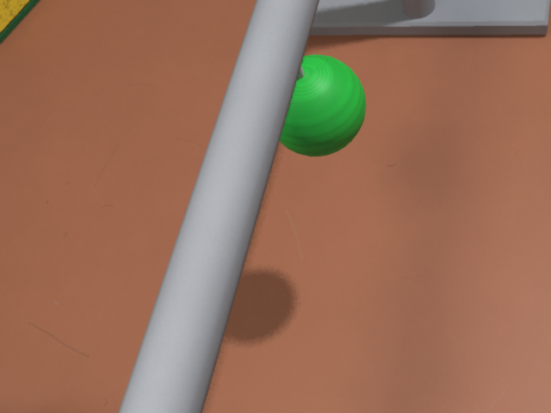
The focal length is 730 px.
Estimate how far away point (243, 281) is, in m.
0.42
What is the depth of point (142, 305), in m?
0.43
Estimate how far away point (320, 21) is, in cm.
49.3
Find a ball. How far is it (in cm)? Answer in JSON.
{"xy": [324, 107], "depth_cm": 26.8}
